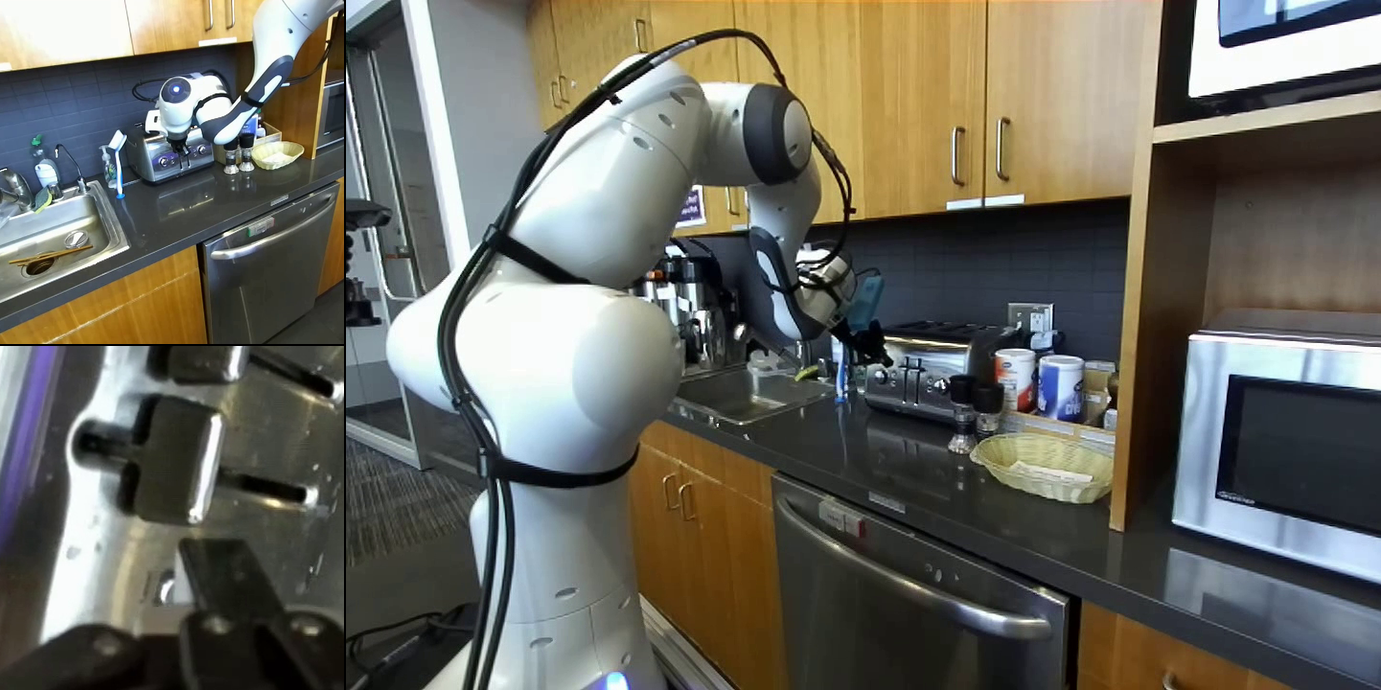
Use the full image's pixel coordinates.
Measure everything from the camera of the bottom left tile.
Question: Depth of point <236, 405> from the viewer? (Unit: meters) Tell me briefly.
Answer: The z-distance from the camera to point <236, 405> is 0.217 m.

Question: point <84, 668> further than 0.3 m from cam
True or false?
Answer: False.

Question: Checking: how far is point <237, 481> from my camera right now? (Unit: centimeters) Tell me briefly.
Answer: Measured from the camera, point <237, 481> is 22.7 cm away.

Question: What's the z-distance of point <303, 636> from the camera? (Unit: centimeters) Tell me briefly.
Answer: Point <303, 636> sits 12.9 cm from the camera.

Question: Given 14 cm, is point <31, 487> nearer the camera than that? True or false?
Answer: False.

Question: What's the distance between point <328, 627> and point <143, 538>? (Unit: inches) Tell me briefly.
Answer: In the real scene, point <328, 627> and point <143, 538> are separated by 3.1 in, point to point.

